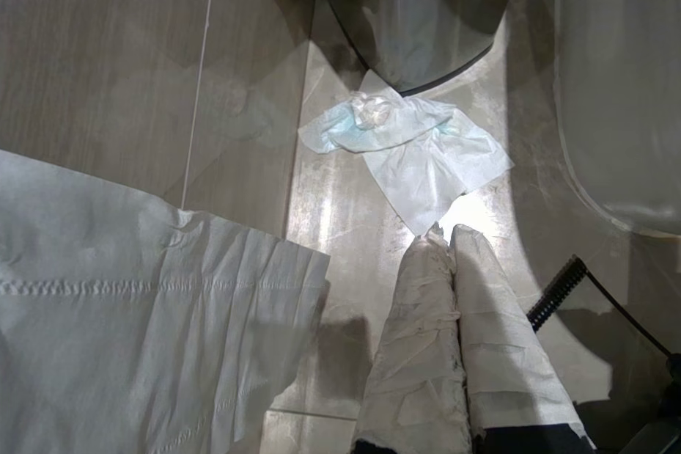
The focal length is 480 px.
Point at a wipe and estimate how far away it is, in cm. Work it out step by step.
Position in the image: (432, 155)
Opposite edges: (377, 183), (442, 102)
Apparent size = √((442 - 377)² + (183 - 102)²) = 104 px
Actual size ≈ 13.6 cm
Distance from the camera = focal length · actual size / apparent size = 480 · 13.6 / 104 = 62.8 cm
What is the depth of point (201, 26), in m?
0.35
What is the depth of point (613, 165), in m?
0.56
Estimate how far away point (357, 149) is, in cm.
63.2
